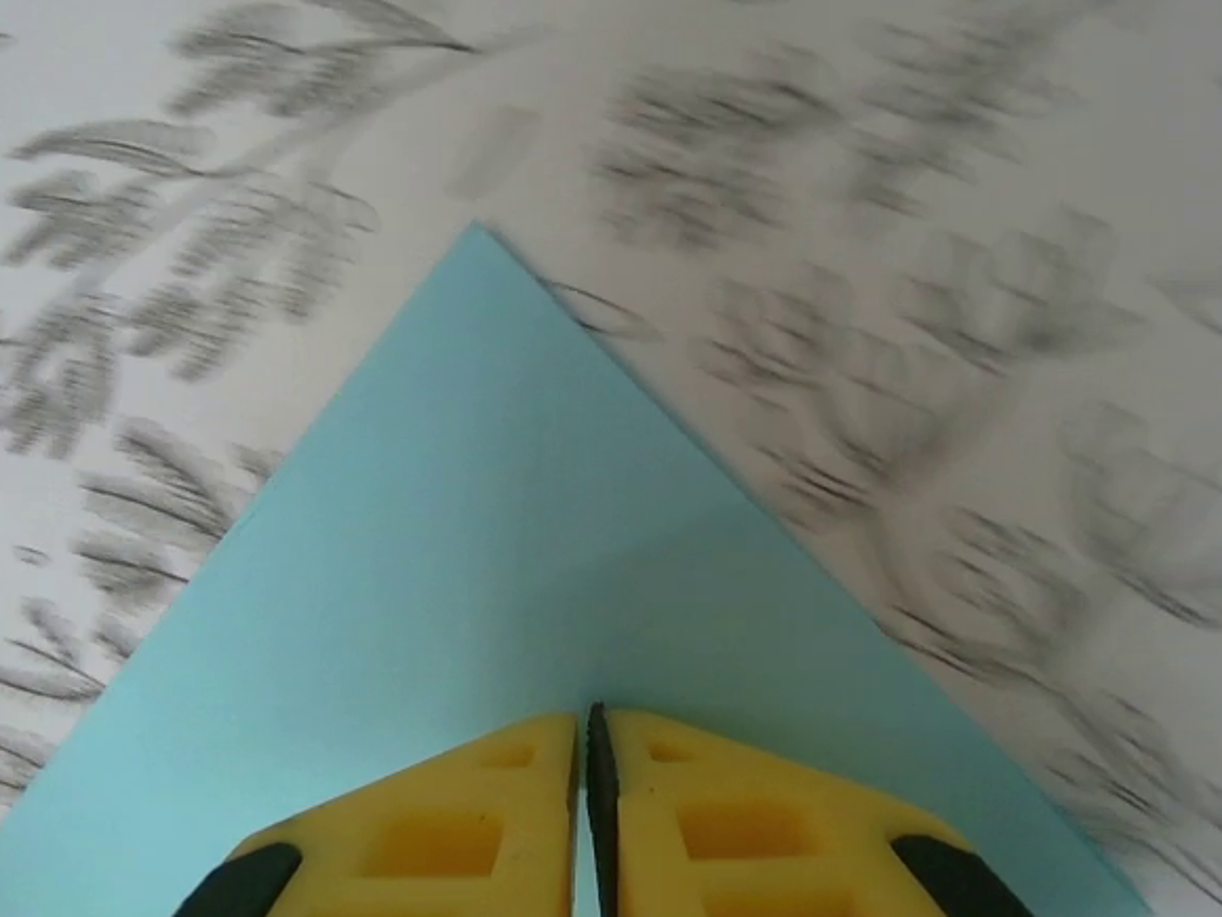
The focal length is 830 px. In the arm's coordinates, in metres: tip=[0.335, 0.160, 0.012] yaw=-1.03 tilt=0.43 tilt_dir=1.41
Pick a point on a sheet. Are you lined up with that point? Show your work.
Sheet: pixel (517, 563)
Spot straight below the gripper: (595, 744)
Gap right in the picture ≈ -0.008 m
Gap up in the picture ≈ 0.021 m
Picture right, in the arm's axes = (cos(yaw), sin(yaw)) = (cos(-1.03), sin(-1.03)) = (0.515, -0.857)
Picture up, in the arm's axes = (-sin(yaw), cos(yaw)) = (0.857, 0.515)
Move = gap right × picture right + gap up × picture up = -0.008 × (0.515, -0.857) + 0.021 × (0.857, 0.515) = (0.014, 0.018) m
Goal = tip + move = (0.335, 0.160) + (0.014, 0.018) = (0.349, 0.178) m
Length of the move = √(0.014² + 0.018²) = 0.023 m
Lined up (within 0.02 m)? 0.023 ≥ 0.02, so no
